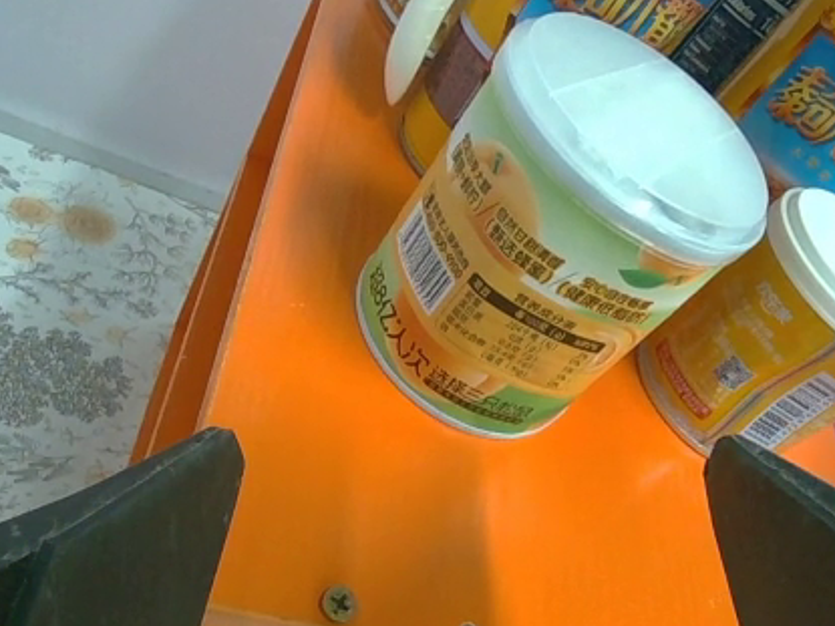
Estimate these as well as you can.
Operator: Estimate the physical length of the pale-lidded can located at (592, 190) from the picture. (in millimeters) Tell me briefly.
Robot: close to 109 millimetres
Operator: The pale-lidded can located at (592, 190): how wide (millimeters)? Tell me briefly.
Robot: I'd estimate 67 millimetres.
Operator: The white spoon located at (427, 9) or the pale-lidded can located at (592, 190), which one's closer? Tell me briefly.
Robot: The pale-lidded can.
